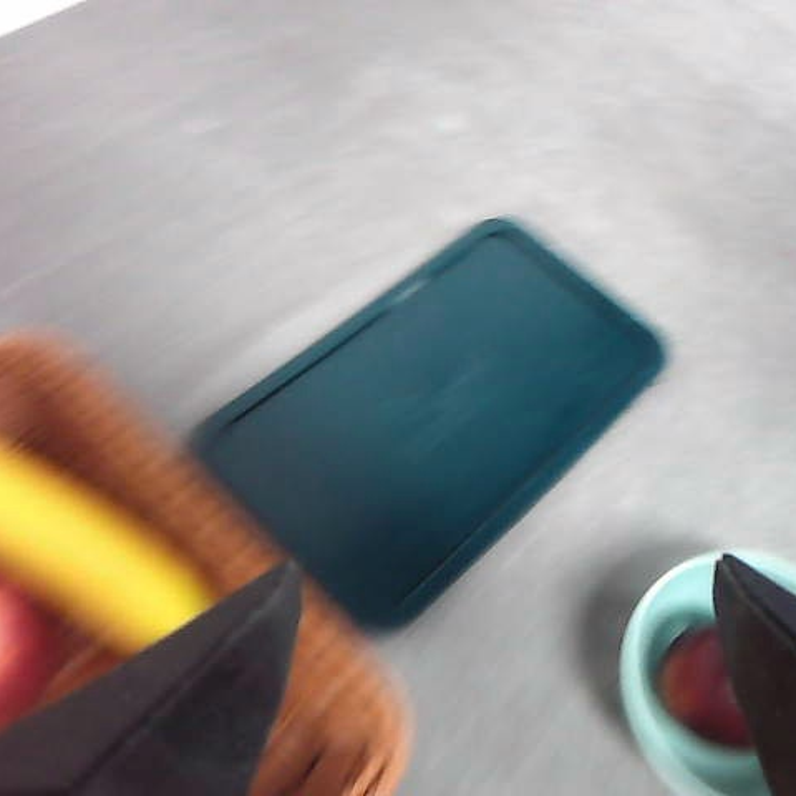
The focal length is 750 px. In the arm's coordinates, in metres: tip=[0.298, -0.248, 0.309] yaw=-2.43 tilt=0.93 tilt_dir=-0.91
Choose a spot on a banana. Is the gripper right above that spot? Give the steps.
Banana: pixel (45, 531)
Going straight down, the gripper lands at: (472, 779)
Error right in the picture ~ -0.196 m
Error up in the picture ~ 0.091 m
Picture right, in the arm's axes = (cos(yaw), sin(yaw)) = (cos(-2.43), sin(-2.43)) = (-0.757, -0.653)
Picture up, in the arm's axes = (-sin(yaw), cos(yaw)) = (0.653, -0.757)
Move = error right * picture right + error up * picture up = -0.196 * (-0.757, -0.653) + 0.091 * (0.653, -0.757) = (0.208, 0.059) m
Target = tip + move = (0.298, -0.248) + (0.208, 0.059) = (0.506, -0.189) m
Length of the move = sqrt(0.208**2 + 0.059**2) = 0.216 m
Lined up (within 0.02 m)? 0.216 >= 0.02, so no
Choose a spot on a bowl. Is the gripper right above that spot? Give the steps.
Bowl: pixel (694, 766)
Going straight down, the gripper lands at: (472, 779)
Error right in the picture ~ 0.107 m
Error up in the picture ~ 0.004 m
Picture right, in the arm's axes = (cos(yaw), sin(yaw)) = (cos(-2.43), sin(-2.43)) = (-0.757, -0.653)
Picture up, in the arm's axes = (-sin(yaw), cos(yaw)) = (0.653, -0.757)
Move = error right * picture right + error up * picture up = 0.107 * (-0.757, -0.653) + 0.004 * (0.653, -0.757) = (-0.078, -0.073) m
Target = tip + move = (0.298, -0.248) + (-0.078, -0.073) = (0.220, -0.321) m
Length of the move = sqrt((-0.078)**2 + (-0.073)**2) = 0.107 m
Lined up (within 0.02 m)? 0.107 >= 0.02, so no
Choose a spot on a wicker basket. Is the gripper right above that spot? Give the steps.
Wicker basket: pixel (340, 730)
Going straight down, the gripper lands at: (472, 779)
Error right in the picture ~ -0.061 m
Error up in the picture ~ 0.015 m
Picture right, in the arm's axes = (cos(yaw), sin(yaw)) = (cos(-2.43), sin(-2.43)) = (-0.757, -0.653)
Picture up, in the arm's axes = (-sin(yaw), cos(yaw)) = (0.653, -0.757)
Move = error right * picture right + error up * picture up = -0.061 * (-0.757, -0.653) + 0.015 * (0.653, -0.757) = (0.056, 0.028) m
Target = tip + move = (0.298, -0.248) + (0.056, 0.028) = (0.354, -0.220) m
Length of the move = sqrt(0.056**2 + 0.028**2) = 0.063 m
Lined up (within 0.02 m)? 0.063 >= 0.02, so no
